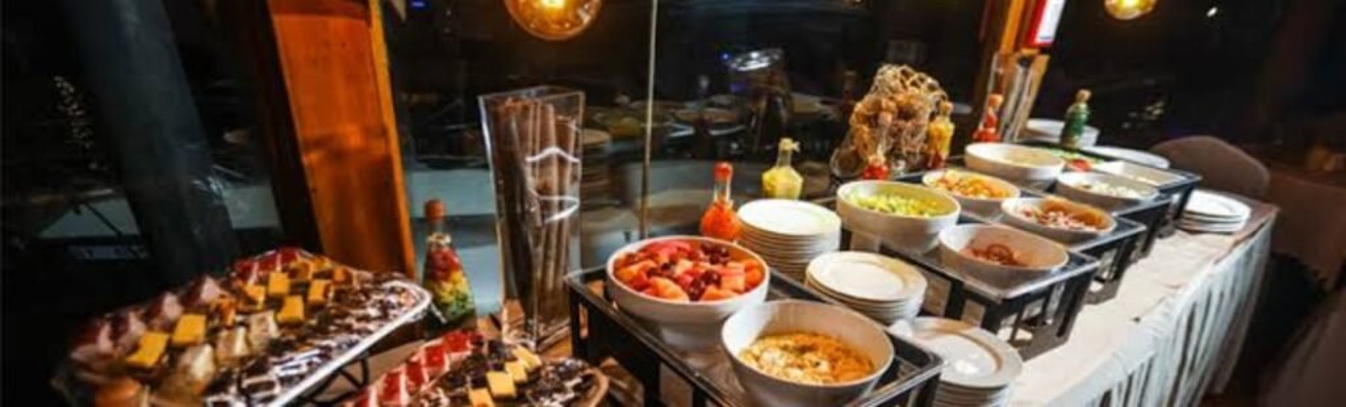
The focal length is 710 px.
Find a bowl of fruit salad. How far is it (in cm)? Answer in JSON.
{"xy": [685, 285], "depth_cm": 118.1}
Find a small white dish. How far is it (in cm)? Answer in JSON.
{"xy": [965, 352], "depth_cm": 125.4}
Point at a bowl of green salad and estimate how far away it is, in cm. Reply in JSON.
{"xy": [895, 214], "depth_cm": 154.5}
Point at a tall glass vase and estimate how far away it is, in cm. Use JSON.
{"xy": [536, 205], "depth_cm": 126.6}
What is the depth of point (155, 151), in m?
1.244
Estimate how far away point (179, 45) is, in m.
1.267
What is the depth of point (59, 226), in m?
1.297
